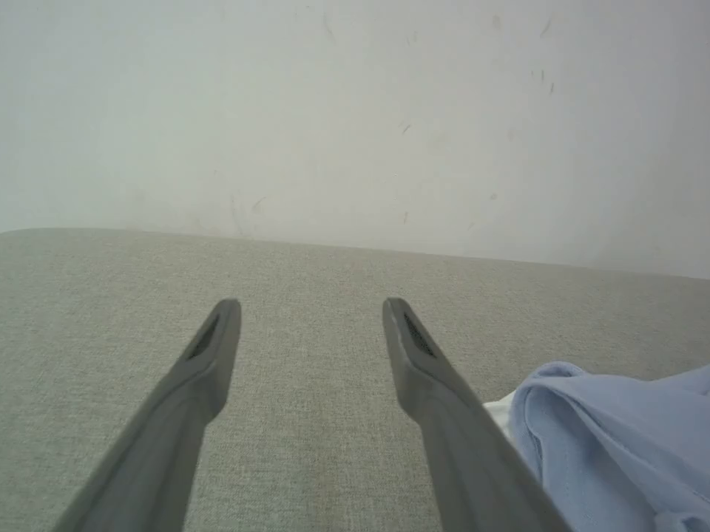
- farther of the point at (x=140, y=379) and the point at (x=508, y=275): The point at (x=508, y=275)
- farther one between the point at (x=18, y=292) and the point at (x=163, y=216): The point at (x=163, y=216)
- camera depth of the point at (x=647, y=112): 524 mm
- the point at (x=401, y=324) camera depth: 94 mm
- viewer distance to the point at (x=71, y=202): 534 mm
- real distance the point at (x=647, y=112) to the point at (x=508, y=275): 345 mm
